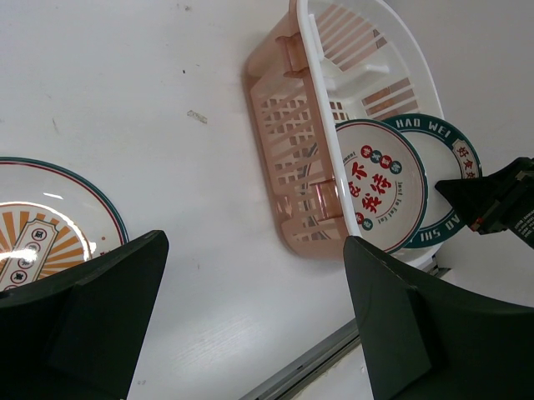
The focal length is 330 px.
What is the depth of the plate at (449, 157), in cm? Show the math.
Physical span: about 17.7 cm
Edges: (427, 115), (449, 237)
Apparent span = sqrt((449 - 427)^2 + (237 - 115)^2) = 124 px
Distance from the camera = focal length * physical span / apparent span = 330 * 17.7 / 124 = 47.1 cm
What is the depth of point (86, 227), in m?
0.345
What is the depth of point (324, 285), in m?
0.559
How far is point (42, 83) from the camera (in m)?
0.345
